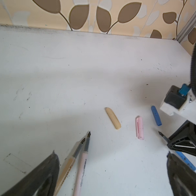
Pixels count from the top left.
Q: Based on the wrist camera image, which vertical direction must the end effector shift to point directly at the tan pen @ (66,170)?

Down.

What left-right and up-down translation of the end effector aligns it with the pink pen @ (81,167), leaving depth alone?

Left 6.1 centimetres and down 12.1 centimetres.

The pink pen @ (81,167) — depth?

Roughly 21.2 centimetres.

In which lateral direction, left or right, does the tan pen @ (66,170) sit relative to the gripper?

Left.

